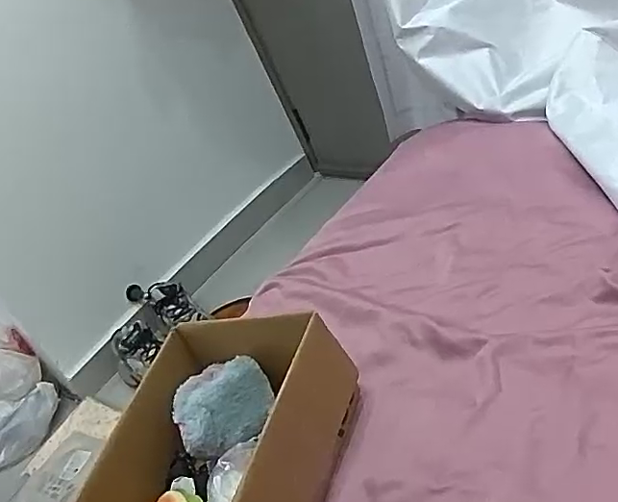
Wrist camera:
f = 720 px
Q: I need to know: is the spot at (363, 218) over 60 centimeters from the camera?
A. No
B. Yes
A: B
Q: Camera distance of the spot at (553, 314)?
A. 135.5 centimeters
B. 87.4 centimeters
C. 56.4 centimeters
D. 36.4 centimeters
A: C
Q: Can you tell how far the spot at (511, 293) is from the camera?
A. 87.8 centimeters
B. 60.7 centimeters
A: B
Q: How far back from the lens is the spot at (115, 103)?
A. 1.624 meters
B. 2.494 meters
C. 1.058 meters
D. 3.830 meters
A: A
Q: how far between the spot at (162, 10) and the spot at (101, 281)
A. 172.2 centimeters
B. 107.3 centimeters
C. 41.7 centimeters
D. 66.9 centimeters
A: D
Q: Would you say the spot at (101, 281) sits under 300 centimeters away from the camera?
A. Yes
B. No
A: A
